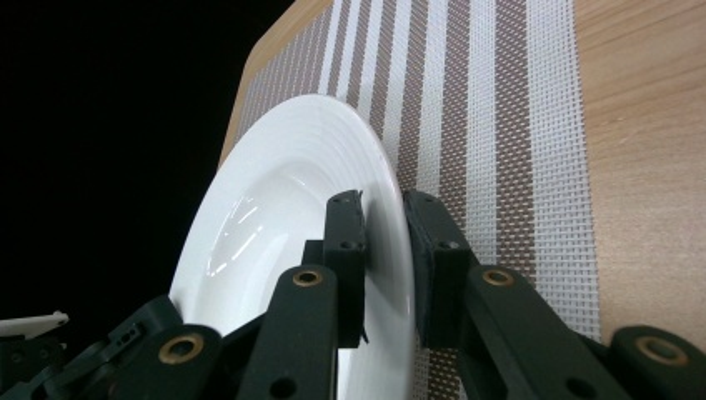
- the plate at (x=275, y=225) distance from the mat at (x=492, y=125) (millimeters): 126
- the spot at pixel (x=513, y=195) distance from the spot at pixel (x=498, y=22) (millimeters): 69
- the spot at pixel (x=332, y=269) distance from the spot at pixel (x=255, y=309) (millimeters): 147
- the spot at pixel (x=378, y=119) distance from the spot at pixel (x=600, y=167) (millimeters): 102
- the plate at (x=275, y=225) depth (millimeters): 201
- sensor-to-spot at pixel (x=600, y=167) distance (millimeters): 93
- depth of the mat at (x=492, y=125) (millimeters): 123
